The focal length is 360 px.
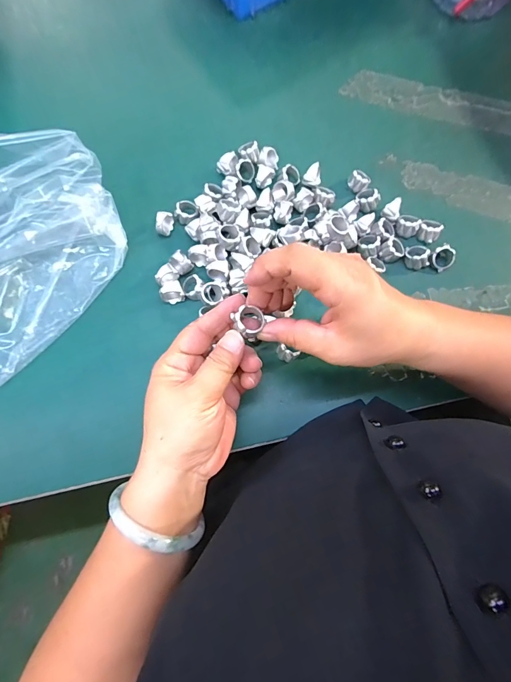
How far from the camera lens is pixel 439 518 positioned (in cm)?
16.8

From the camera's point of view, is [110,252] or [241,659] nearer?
[241,659]

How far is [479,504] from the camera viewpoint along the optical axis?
16.8cm

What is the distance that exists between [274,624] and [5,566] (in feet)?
3.667

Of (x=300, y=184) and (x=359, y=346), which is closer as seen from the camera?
(x=359, y=346)

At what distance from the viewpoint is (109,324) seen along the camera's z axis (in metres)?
0.342

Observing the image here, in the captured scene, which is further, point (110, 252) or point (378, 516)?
point (110, 252)

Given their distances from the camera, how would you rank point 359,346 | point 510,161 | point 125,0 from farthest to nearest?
point 125,0, point 510,161, point 359,346

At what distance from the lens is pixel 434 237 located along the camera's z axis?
351 mm

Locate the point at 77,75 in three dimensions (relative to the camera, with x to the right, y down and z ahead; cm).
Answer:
(-20.4, -30.4, 41.5)

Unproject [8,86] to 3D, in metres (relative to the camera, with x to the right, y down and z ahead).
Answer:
(-0.280, -0.289, 0.410)

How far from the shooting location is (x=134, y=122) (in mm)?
402

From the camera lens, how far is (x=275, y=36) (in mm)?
420

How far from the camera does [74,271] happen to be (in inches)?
13.68

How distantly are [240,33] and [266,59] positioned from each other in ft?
0.153

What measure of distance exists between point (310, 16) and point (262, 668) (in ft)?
1.932

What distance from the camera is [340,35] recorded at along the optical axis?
16.75 inches

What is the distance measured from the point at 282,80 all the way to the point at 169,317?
30.1 cm

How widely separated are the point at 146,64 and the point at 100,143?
11.5 centimetres

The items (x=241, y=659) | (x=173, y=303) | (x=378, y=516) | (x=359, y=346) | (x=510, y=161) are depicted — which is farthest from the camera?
(x=510, y=161)

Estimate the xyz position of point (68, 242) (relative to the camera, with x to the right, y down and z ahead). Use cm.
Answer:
(-18.2, -9.6, 35.2)

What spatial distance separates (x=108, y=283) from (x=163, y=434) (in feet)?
0.599

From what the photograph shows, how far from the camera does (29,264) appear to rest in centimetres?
34.3
